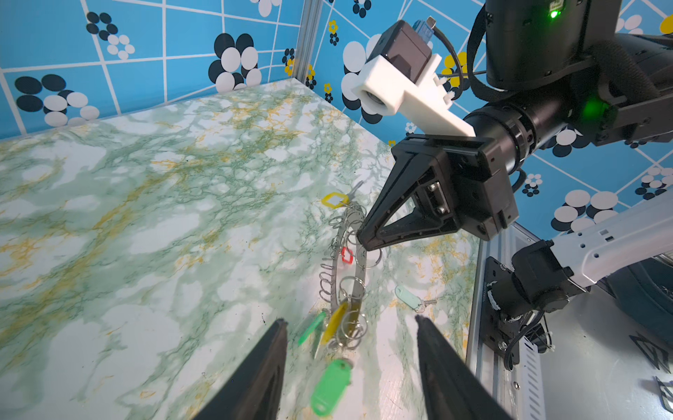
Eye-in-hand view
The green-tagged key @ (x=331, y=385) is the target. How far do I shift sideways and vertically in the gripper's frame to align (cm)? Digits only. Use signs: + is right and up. -2.1, -22.9
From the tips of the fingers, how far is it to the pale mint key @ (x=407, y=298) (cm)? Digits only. 34.0
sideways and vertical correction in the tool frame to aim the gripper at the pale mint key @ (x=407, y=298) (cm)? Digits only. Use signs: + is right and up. 10.0, -23.8
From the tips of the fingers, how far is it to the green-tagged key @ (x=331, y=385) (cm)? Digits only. 24.9
